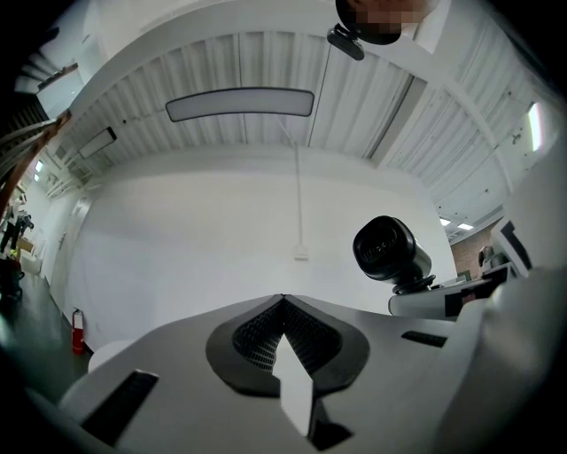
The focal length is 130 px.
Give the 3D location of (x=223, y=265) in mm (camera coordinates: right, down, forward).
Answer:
(-372, 236, 775)

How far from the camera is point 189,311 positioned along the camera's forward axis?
62.6cm

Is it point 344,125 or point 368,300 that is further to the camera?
point 344,125

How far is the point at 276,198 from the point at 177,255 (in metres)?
0.838

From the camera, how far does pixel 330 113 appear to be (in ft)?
3.397

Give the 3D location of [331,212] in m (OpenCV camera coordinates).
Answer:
(0.376, -0.120, 1.006)

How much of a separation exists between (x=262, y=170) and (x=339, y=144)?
95.8 centimetres

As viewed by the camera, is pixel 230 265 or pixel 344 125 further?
pixel 344 125

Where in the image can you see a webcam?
(389, 253)

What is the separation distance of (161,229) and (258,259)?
82.7 centimetres

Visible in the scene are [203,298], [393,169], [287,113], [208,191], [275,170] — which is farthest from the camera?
[393,169]

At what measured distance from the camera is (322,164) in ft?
4.169

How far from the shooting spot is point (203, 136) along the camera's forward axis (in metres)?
1.233

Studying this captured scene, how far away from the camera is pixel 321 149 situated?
1.403m

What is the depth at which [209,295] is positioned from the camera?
0.686 meters

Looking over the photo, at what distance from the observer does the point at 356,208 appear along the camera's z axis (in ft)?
3.427

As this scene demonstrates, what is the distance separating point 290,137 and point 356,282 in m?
1.484

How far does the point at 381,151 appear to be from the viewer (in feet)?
4.023
